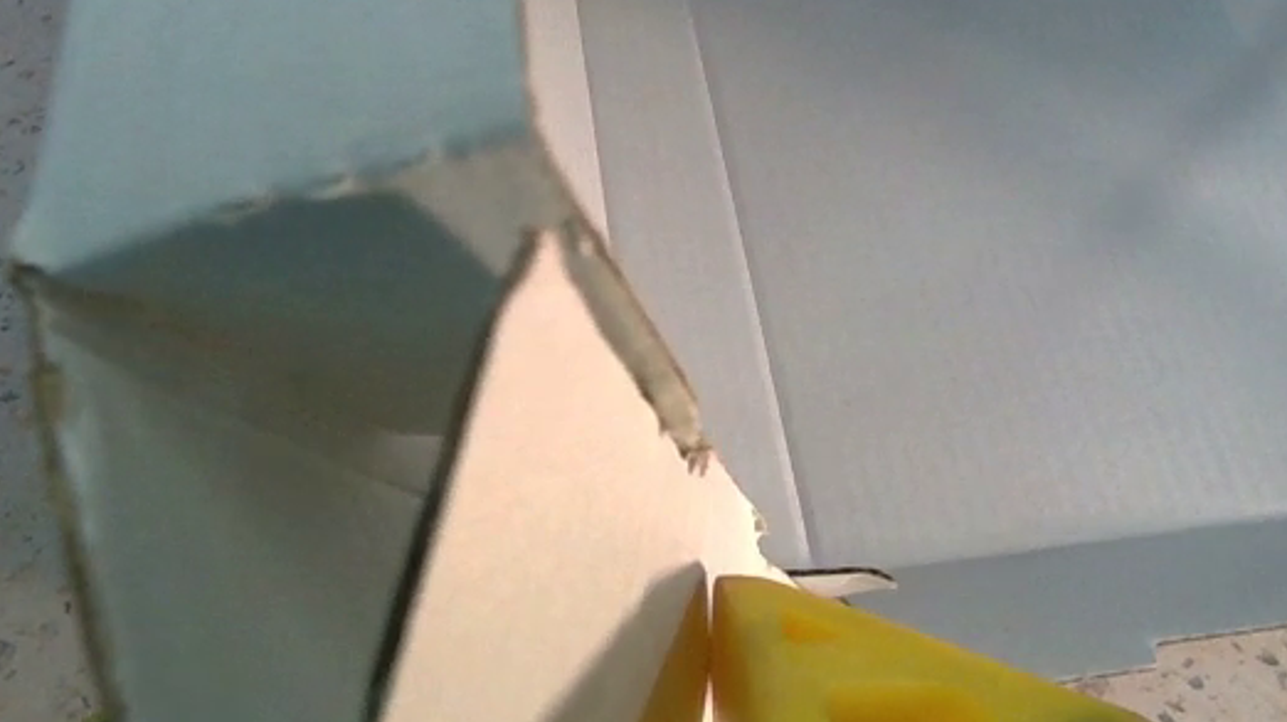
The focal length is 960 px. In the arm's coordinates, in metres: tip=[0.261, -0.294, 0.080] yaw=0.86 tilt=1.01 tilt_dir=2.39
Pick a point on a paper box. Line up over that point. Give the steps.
Paper box: at (957, 99)
Going straight down, the gripper lands at: (617, 629)
Gap right in the image ≈ 0.080 m
Gap up in the image ≈ 0.125 m
Image right, in the arm's axes = (cos(yaw), sin(yaw)) = (cos(0.86), sin(0.86)) = (0.652, 0.758)
Image up, in the arm's axes = (-sin(yaw), cos(yaw)) = (-0.758, 0.652)
Move = gap right * image right + gap up * image up = 0.080 * (0.652, 0.758) + 0.125 * (-0.758, 0.652) = (-0.043, 0.142) m
New position = tip + move = (0.261, -0.294) + (-0.043, 0.142) = (0.218, -0.152) m
Distance to move = sqrt((-0.043)^2 + 0.142^2) = 0.148 m
Already lined up (within 0.02 m)? 0.148 >= 0.02, so no
